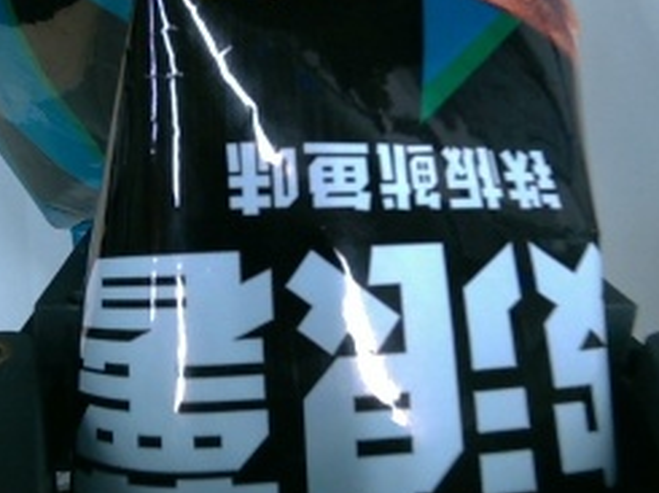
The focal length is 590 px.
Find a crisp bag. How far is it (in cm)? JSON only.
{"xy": [342, 346], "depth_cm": 6.1}
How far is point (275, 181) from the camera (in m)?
0.06
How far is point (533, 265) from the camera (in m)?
0.07
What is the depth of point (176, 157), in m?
0.06
